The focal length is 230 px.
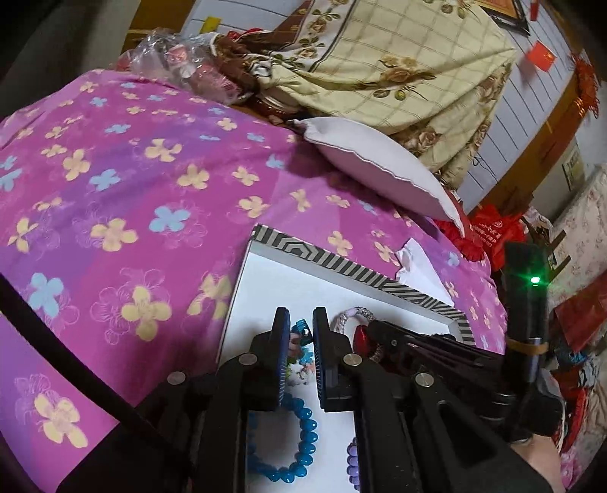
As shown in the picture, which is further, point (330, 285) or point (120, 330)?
point (330, 285)

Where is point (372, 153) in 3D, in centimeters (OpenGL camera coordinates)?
(11.3, 16.8, -34.8)

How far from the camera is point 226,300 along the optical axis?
0.163 meters

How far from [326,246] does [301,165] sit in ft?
0.629

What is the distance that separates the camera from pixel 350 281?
0.237m

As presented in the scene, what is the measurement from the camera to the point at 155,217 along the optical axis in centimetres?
18.3

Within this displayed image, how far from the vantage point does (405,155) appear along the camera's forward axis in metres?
0.410

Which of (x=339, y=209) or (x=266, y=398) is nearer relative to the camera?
(x=266, y=398)

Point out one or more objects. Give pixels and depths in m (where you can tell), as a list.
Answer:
- blue bead bracelet (304, 436)
- multicoloured bead bracelet (302, 328)
- beige quilt (398, 68): 0.567 m
- pink flowered bedsheet (133, 171): 0.195 m

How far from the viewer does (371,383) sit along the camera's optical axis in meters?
0.062

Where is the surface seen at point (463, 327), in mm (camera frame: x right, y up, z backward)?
(242, -111, -281)

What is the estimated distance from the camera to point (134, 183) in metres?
0.188

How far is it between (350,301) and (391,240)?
7.86 inches

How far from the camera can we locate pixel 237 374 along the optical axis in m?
0.066

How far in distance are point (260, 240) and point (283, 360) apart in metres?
0.136

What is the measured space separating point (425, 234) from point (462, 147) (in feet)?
2.094

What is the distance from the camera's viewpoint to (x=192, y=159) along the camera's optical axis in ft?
0.830

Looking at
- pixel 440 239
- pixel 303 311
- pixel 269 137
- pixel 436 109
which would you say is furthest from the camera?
pixel 436 109
